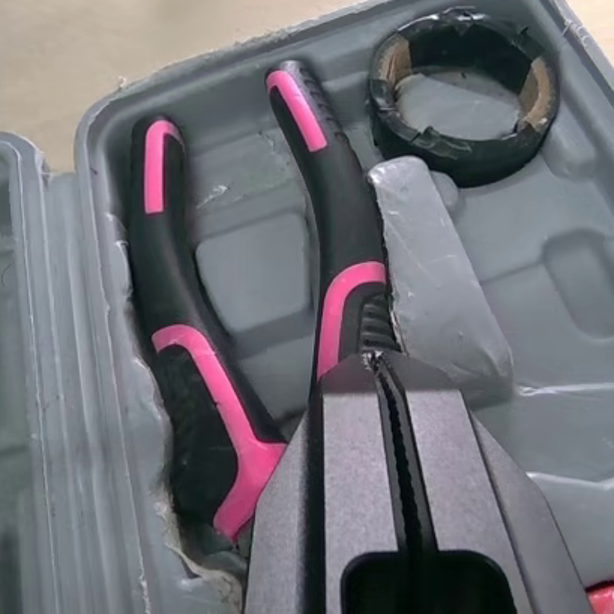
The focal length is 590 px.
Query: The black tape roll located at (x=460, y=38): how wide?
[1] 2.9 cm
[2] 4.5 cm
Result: 2
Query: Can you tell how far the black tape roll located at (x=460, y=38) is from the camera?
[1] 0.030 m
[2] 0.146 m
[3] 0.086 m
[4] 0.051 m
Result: 2
